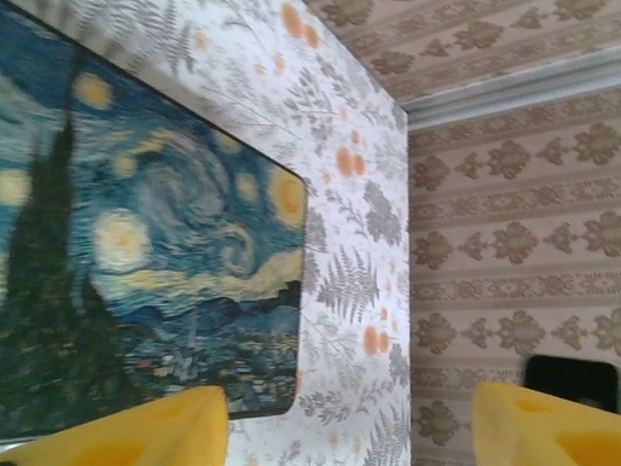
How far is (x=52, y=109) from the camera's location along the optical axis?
0.708 feet

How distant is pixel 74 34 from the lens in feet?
1.055

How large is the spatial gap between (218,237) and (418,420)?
60.2 centimetres

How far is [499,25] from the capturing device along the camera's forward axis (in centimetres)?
64.0

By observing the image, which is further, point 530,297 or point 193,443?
point 530,297

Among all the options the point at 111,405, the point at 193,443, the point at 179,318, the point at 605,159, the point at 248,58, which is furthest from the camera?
the point at 605,159

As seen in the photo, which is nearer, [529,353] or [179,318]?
[179,318]

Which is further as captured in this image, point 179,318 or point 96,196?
point 179,318

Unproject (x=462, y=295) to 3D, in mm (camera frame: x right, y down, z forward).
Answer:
(250, 102, 759)

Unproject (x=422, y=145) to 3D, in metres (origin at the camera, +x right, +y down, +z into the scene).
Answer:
(0.208, -0.162, 0.861)

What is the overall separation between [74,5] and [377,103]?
0.482 m

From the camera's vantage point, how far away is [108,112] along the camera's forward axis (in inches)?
9.37

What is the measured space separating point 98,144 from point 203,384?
140 millimetres

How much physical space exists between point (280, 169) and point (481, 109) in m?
0.571

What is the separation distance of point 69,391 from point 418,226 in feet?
2.277

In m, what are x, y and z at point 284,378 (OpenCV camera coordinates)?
(-0.018, 0.102, 0.331)

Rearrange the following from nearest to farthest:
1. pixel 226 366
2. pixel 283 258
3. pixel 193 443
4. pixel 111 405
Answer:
pixel 193 443 → pixel 111 405 → pixel 226 366 → pixel 283 258

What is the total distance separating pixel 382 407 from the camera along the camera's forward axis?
2.078ft

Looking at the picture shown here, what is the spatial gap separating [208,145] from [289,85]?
0.868 feet

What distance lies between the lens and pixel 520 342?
0.692 metres

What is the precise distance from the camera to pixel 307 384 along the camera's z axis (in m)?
0.498

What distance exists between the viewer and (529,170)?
2.421ft

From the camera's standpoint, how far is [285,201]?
35.3 cm
